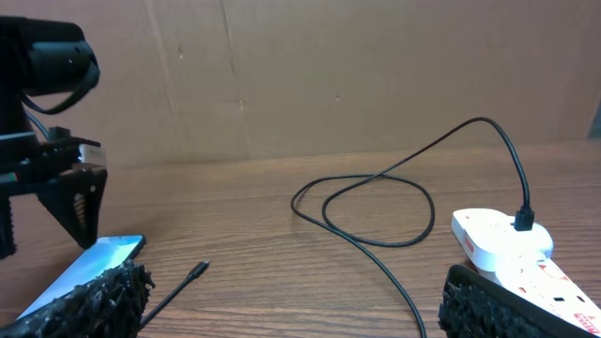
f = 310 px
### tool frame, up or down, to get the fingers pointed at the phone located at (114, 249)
Down.

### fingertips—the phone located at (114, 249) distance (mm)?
400 millimeters.

